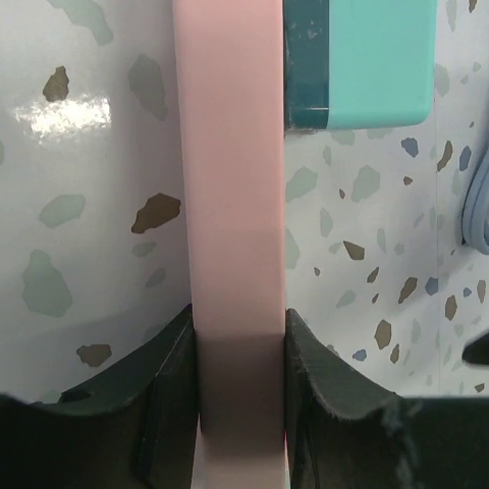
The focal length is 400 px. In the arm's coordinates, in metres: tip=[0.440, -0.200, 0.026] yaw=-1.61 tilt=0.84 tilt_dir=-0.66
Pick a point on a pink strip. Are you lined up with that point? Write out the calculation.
Pink strip: at (229, 40)
Going straight down, the gripper lands at: (223, 302)
Offset right in the image ≈ -0.019 m
Offset up in the image ≈ 0.084 m
Image right, in the arm's axes = (cos(yaw), sin(yaw)) = (cos(-1.61), sin(-1.61)) = (-0.039, -0.999)
Image up, in the arm's axes = (-sin(yaw), cos(yaw)) = (0.999, -0.039)
Move = offset right × image right + offset up × image up = -0.019 × (-0.039, -0.999) + 0.084 × (0.999, -0.039) = (0.085, 0.016) m
New position = tip + move = (0.440, -0.200) + (0.085, 0.016) = (0.525, -0.184) m
Distance to move = √(0.085² + 0.016²) = 0.086 m
Lined up (within 0.02 m)? 0.086 ≥ 0.02, so no
